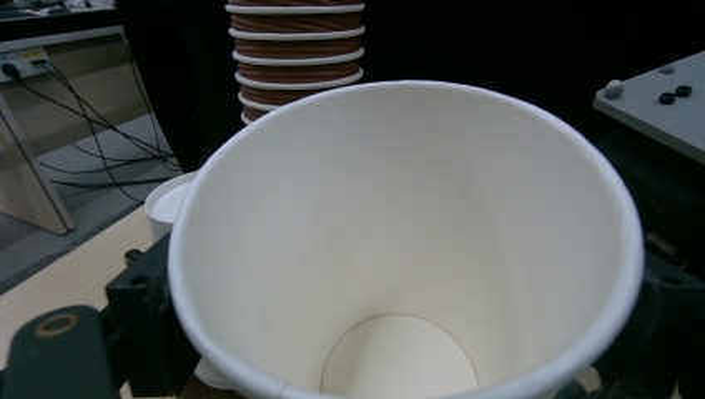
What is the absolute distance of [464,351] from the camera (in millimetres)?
141

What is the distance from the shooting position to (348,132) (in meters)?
0.116

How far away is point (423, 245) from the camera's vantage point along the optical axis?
0.139 meters

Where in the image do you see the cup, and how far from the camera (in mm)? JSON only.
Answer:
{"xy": [408, 250], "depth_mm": 143}

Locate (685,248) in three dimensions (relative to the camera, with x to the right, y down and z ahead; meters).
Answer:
(0.126, 0.018, 0.135)

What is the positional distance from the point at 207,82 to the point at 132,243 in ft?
3.347

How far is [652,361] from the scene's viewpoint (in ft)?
0.208

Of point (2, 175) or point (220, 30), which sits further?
point (2, 175)

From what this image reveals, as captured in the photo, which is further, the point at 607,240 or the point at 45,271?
the point at 45,271

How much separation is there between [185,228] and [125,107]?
1781 mm

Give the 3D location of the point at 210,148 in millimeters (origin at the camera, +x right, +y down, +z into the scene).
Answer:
(-574, -209, 1459)

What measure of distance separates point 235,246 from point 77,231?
1748 millimetres

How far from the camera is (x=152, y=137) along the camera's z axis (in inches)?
64.23

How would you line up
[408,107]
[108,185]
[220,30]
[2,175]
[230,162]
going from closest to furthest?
1. [230,162]
2. [408,107]
3. [220,30]
4. [2,175]
5. [108,185]

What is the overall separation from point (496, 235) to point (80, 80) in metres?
1.711

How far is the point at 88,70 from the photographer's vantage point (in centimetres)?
137.6

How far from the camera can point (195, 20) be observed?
1.143 metres

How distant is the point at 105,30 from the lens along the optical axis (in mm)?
1352
